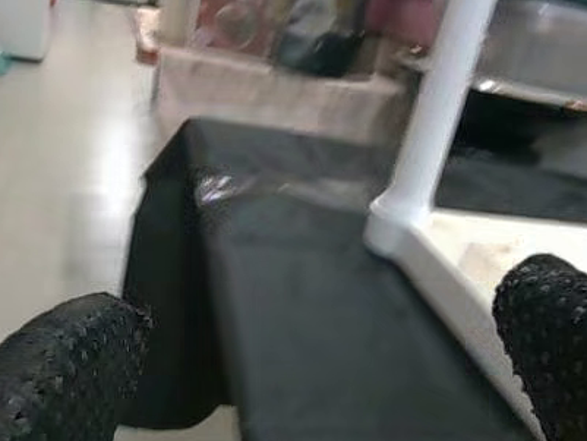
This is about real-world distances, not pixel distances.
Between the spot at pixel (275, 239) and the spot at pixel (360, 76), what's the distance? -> 36.1 in
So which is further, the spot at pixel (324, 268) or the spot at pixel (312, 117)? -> the spot at pixel (312, 117)
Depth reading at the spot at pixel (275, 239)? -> 19.1 in
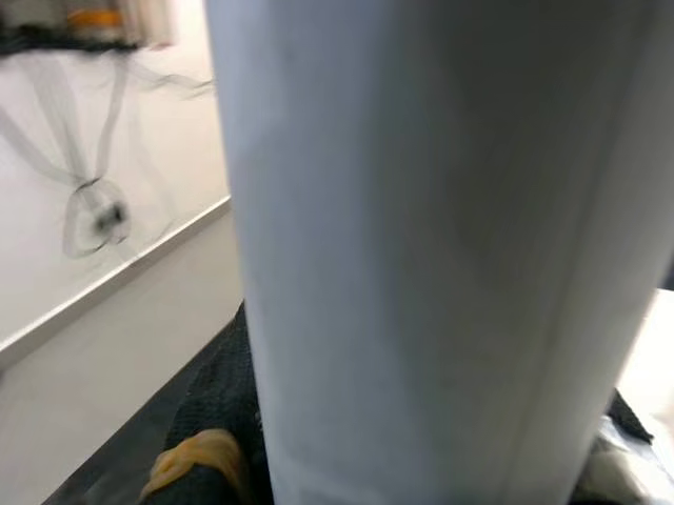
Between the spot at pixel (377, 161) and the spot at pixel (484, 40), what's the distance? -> 0.6 in
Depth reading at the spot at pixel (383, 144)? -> 1.7 in
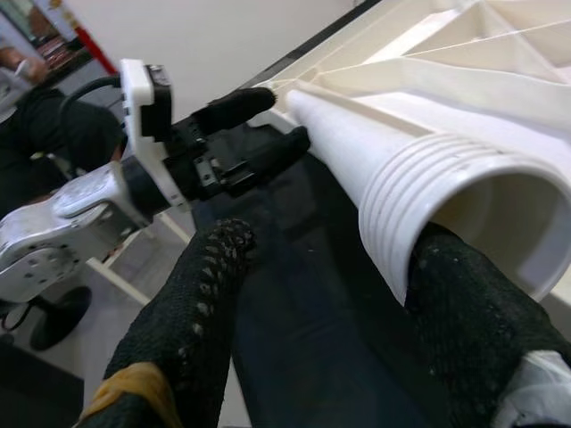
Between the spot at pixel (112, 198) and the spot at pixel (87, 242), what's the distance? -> 1.6 in
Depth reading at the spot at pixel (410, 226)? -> 3.1 in
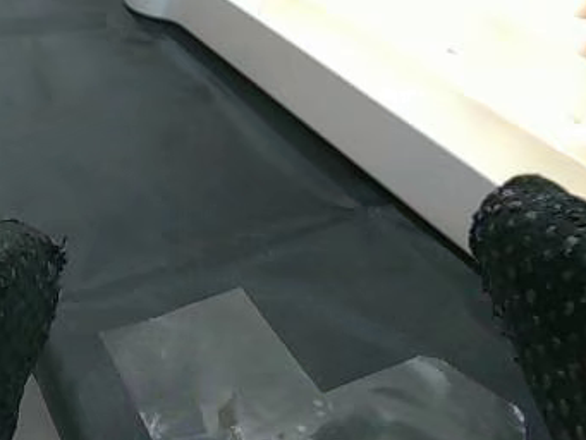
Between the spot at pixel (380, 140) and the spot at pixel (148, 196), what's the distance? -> 4.1 in
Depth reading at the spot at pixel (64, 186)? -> 10.4 in
